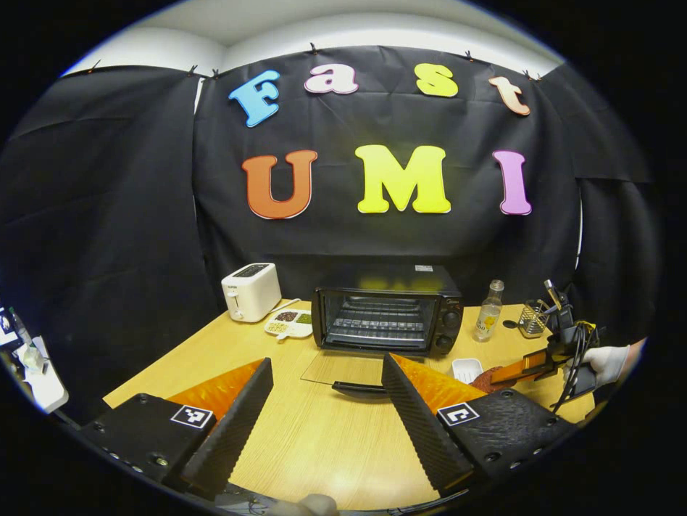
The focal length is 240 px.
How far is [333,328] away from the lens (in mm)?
540

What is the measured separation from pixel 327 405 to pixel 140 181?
984mm

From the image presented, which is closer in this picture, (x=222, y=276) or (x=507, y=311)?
(x=507, y=311)

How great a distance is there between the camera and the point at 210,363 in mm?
438

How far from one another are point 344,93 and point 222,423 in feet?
3.346

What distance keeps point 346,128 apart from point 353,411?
936 mm

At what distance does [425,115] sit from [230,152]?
0.785 meters

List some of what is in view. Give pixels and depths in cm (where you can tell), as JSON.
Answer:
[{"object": "clear bottle", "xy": [488, 311]}, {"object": "reddish-brown food", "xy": [485, 378]}, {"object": "wire holder", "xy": [533, 318]}, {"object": "electric oven", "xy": [388, 310], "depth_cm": 61.5}, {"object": "white toaster", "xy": [250, 291], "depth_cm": 61.5}, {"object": "wooden worktop", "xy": [317, 439]}]

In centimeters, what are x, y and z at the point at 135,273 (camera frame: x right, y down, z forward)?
(-76.4, 5.8, 59.4)

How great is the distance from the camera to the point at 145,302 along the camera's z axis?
63.0 cm

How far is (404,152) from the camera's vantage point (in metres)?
0.717

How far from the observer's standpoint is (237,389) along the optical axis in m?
0.092

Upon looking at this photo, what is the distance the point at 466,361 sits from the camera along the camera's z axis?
0.387 m

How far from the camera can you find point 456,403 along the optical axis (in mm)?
75

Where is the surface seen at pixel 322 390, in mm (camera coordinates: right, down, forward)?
(-37, 297, 387)

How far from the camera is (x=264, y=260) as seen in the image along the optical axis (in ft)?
2.796

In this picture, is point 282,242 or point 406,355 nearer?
point 406,355

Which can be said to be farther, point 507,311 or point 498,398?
point 507,311
